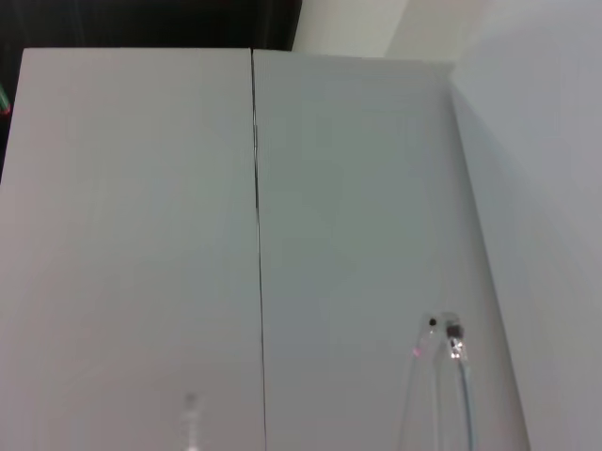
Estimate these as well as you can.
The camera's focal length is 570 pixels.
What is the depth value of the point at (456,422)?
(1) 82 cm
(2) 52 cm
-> 1
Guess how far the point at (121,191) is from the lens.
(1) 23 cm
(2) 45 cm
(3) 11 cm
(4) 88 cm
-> 4
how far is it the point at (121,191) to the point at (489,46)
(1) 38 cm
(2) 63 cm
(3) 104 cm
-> 2
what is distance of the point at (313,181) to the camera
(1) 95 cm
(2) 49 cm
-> 1
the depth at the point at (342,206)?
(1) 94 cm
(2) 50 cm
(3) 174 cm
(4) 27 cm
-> 1
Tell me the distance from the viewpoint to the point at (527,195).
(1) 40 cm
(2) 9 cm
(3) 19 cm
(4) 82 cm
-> 4
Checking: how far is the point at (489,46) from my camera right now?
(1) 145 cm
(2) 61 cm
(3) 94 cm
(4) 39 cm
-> 3
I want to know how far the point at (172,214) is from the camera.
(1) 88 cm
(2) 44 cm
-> 1
